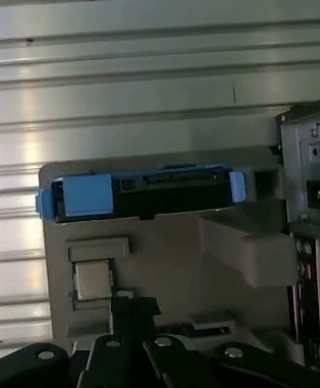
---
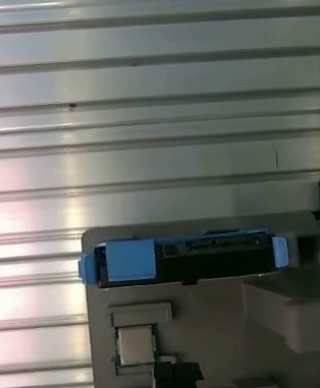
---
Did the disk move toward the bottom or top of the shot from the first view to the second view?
Bottom.
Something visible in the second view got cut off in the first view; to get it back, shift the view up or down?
Up.
